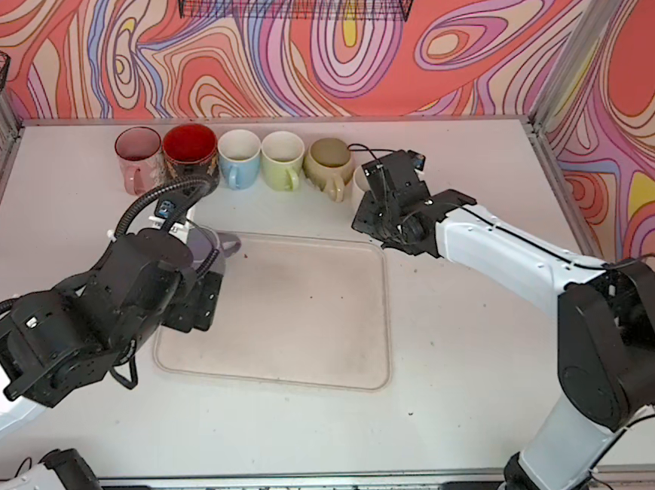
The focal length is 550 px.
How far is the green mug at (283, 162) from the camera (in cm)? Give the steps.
Edge pixels: (283, 132), (283, 193)
Physical size ≈ 11.9 cm
Size in the image = 193 - 132 = 61 px
Depth = focal length × physical size / size in the image = 550 × 11.9 / 61 = 107.3 cm
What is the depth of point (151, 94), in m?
1.216
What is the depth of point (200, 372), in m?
0.873
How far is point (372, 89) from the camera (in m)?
1.220
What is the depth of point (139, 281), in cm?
46.7
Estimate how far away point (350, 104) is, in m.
1.249
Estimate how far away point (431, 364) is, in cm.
90.5
